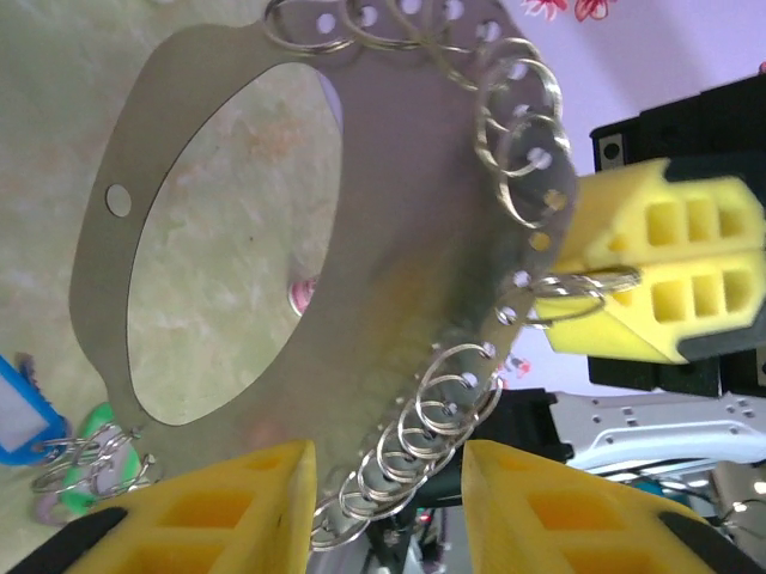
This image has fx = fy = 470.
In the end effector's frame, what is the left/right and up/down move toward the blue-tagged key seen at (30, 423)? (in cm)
Go 12.5 centimeters to the left and 4.9 centimeters down.
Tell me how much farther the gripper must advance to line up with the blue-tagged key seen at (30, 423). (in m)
About 0.048 meters along the axis.
